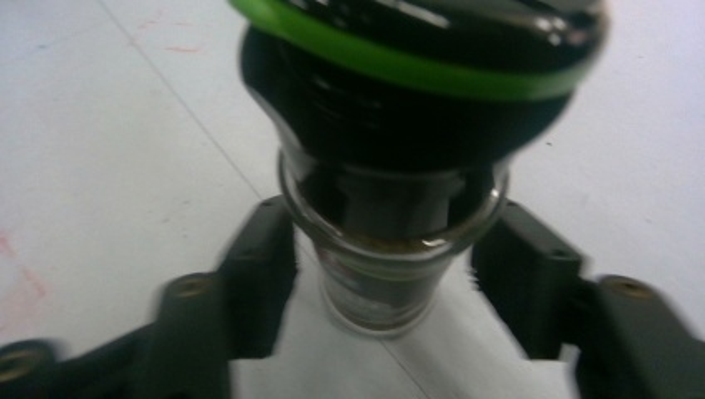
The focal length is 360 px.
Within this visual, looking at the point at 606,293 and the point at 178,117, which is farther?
the point at 178,117

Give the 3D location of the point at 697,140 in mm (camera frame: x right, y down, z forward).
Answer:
(155, -26, 162)

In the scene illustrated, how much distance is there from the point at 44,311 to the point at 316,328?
102 millimetres

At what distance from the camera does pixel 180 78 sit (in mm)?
192

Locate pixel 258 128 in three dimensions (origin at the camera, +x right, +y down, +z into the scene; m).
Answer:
(-0.045, -0.034, 0.173)

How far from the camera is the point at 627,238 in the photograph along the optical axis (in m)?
0.140

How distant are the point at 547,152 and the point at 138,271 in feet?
0.587

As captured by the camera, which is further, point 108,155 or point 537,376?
point 108,155

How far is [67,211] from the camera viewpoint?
153mm

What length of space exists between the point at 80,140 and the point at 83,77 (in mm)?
47

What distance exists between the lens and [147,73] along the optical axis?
0.639ft

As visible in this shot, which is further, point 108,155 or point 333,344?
point 108,155

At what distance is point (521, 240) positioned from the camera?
75 millimetres

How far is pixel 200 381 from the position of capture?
4.6 centimetres

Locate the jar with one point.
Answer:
[399,218]

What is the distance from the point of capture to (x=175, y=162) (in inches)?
6.49

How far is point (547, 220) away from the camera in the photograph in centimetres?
14.5
